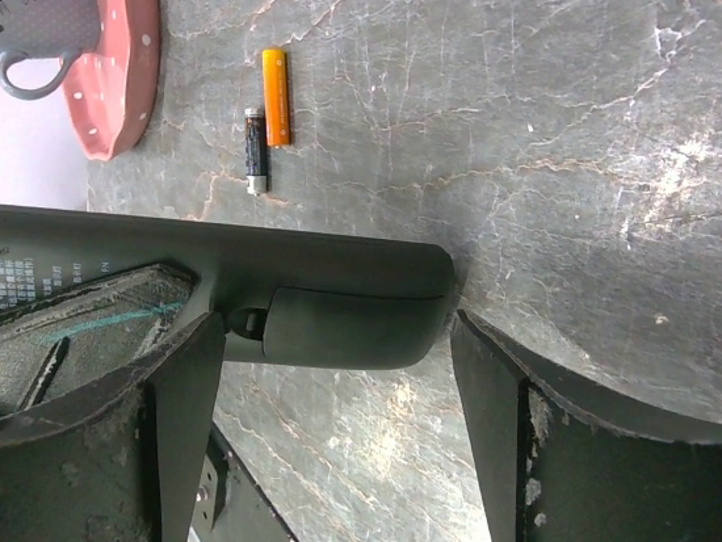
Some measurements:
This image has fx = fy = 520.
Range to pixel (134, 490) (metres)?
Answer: 0.084 metres
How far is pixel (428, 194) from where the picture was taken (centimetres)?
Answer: 18.3 centimetres
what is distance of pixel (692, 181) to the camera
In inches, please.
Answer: 4.8 inches
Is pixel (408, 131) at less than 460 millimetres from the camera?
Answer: yep
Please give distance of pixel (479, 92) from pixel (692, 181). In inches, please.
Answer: 2.6 inches
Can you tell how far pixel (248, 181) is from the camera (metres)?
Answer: 0.255 metres
